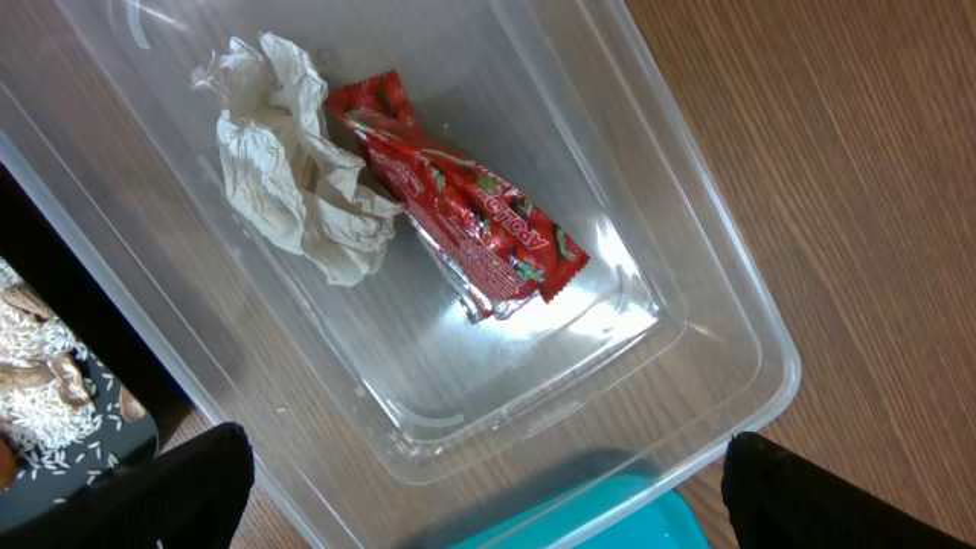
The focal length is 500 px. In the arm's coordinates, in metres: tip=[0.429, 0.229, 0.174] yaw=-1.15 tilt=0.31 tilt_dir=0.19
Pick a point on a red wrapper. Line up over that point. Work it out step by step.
Red wrapper: at (510, 256)
Going straight down, the gripper lands at: (466, 296)
Gap right in the picture: about 0.020 m
Gap up in the picture: about 0.022 m
Picture right, in the arm's axes = (cos(yaw), sin(yaw)) = (cos(-1.15), sin(-1.15)) = (0.408, -0.913)
Picture up, in the arm's axes = (-sin(yaw), cos(yaw)) = (0.913, 0.408)
Move = gap right * picture right + gap up * picture up = 0.020 * (0.408, -0.913) + 0.022 * (0.913, 0.408) = (0.028, -0.009) m
Target = tip + move = (0.429, 0.229) + (0.028, -0.009) = (0.457, 0.220) m
Length of the move = sqrt(0.028^2 + (-0.009)^2) = 0.029 m
Lined up before moving (within 0.02 m)? 0.029 >= 0.02, so no
